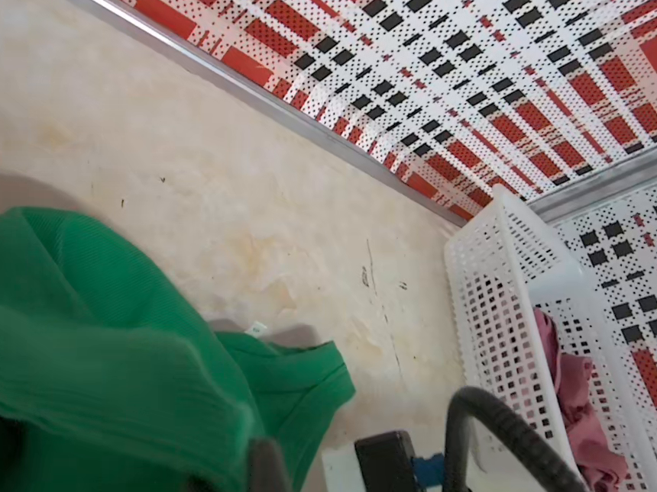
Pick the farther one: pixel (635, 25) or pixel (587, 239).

Pixel (587, 239).

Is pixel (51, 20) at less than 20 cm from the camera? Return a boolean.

False

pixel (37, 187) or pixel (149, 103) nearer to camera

Pixel (37, 187).

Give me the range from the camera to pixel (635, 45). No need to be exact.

65 cm.

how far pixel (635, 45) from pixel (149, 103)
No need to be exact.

56 cm.

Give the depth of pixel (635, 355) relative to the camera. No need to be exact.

83 cm.

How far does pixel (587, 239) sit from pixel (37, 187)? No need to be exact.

83 cm.

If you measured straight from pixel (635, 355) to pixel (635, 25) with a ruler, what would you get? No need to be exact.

43 cm.

